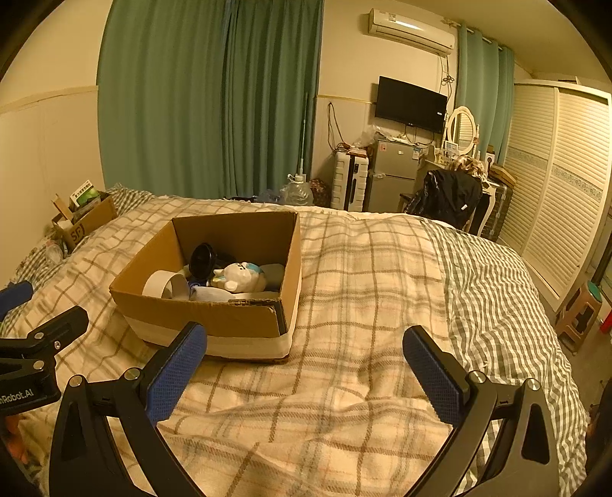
**Question:** Can you tell how far the point at <474, 180> is from the camera? Use centimetres. Say it as you would aloud.
**Answer:** one hundred eleven centimetres

**Question:** What depth would a depth sensor at the camera report for the point at <287, 309>? Use centimetres. Say it as you would aloud.
**Answer:** twenty-three centimetres

**Question:** How far does the point at <240, 190> lie from the point of view of this shot? Use centimetres. Say it as you would aloud.
**Answer:** two hundred forty-five centimetres

**Question:** Which lies at the greater depth: the point at <173, 236> or the point at <111, 212>?
**Answer:** the point at <111, 212>

